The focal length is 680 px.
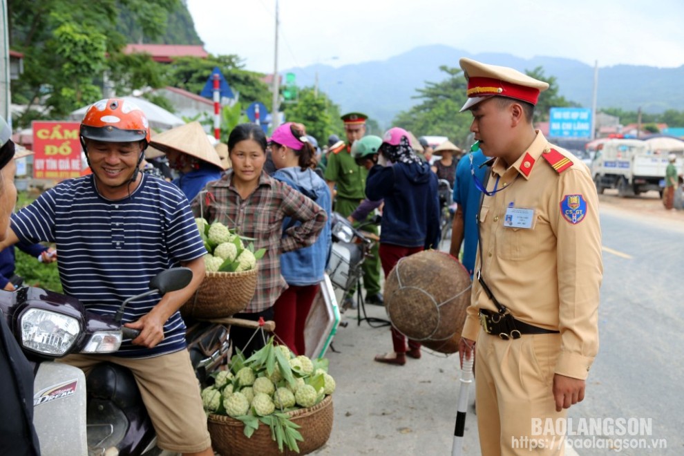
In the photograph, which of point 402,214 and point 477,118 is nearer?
point 477,118

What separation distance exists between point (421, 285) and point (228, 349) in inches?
51.8

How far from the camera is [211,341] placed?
3.84m

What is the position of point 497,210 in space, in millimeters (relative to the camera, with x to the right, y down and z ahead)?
(642, -73, 2801)

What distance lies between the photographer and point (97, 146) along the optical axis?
9.34 feet

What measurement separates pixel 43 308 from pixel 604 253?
12223 mm

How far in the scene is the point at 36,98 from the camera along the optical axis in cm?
2066

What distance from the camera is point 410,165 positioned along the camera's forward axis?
6039mm

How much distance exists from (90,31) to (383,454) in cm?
1598

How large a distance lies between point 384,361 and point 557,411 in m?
3.57

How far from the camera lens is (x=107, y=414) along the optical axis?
286 centimetres

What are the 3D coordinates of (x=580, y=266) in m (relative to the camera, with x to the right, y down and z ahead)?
(0.86, 0.14, 2.43)

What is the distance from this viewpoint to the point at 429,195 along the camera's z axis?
6.24 metres

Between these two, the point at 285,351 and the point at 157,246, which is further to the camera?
the point at 285,351

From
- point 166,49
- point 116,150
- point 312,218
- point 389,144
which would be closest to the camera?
point 116,150

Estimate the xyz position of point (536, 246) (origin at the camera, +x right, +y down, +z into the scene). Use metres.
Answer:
(0.74, 0.07, 2.59)

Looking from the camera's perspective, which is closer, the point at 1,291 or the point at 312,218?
the point at 1,291

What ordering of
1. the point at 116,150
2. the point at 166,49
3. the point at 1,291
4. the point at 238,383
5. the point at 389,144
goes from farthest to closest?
the point at 166,49 → the point at 389,144 → the point at 238,383 → the point at 116,150 → the point at 1,291

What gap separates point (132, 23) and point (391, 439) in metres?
59.5

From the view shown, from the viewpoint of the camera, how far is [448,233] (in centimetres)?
1555

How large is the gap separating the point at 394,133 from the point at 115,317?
12.4 feet

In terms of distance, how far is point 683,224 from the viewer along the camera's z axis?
19.6 meters

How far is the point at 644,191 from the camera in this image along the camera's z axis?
30.6 metres
